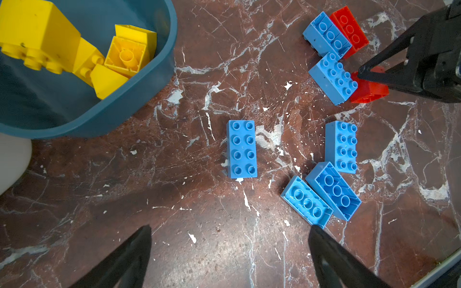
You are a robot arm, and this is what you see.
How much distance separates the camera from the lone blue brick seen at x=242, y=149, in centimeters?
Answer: about 18.8 centimeters
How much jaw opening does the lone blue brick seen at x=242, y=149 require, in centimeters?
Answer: about 3.4 centimeters
